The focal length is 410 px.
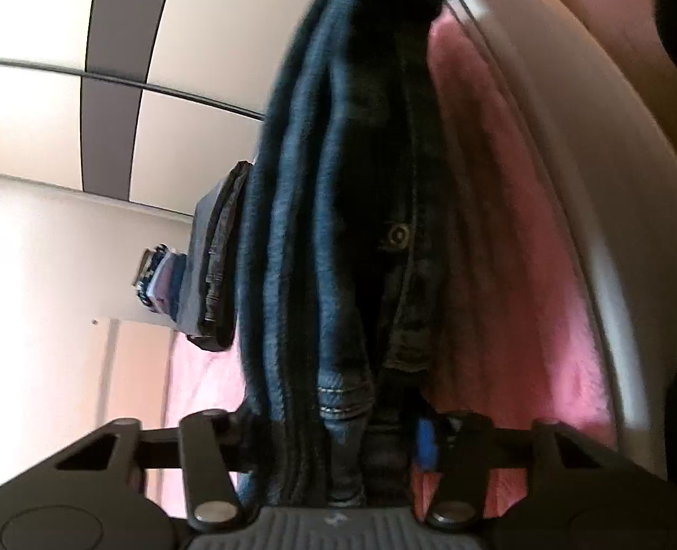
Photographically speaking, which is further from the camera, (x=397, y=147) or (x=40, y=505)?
(x=397, y=147)

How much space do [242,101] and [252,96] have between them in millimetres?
49

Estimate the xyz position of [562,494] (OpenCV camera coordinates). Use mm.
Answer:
(41, 39, 57)

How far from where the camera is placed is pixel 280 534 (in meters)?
0.055

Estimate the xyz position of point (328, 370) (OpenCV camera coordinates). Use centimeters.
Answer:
(-0.3, 2.7, 11.3)

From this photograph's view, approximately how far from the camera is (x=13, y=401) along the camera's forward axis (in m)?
1.411

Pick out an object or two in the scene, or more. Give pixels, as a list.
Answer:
- jeans [322,223]

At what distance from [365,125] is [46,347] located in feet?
6.907

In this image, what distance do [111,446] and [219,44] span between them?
1527mm

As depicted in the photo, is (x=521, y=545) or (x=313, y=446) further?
(x=313, y=446)

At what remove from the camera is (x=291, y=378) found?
112 mm

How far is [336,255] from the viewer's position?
0.374ft

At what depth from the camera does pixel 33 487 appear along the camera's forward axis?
5.3cm

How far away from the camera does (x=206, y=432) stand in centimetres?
9.1

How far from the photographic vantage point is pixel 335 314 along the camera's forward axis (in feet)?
0.368

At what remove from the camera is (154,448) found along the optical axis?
0.285 ft

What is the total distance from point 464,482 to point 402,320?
0.202ft

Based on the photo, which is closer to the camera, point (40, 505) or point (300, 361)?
point (40, 505)
